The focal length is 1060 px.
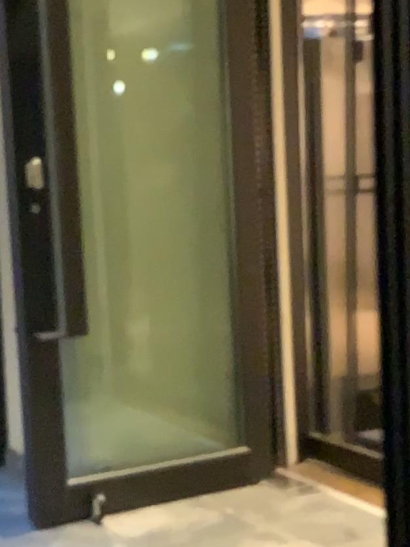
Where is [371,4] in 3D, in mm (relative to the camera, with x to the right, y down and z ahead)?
(237, -384, 1537)

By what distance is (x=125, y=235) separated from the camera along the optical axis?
3.22 metres

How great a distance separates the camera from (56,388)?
9.90 feet

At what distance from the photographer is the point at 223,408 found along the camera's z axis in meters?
3.45

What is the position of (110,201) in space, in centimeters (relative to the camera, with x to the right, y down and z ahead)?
(-29, -22, 319)

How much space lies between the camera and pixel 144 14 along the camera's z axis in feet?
10.5

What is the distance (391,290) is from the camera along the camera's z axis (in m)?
1.62

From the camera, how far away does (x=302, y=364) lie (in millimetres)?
3116

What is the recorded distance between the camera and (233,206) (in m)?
3.37

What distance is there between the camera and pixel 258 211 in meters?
3.34

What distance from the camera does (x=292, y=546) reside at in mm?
2773
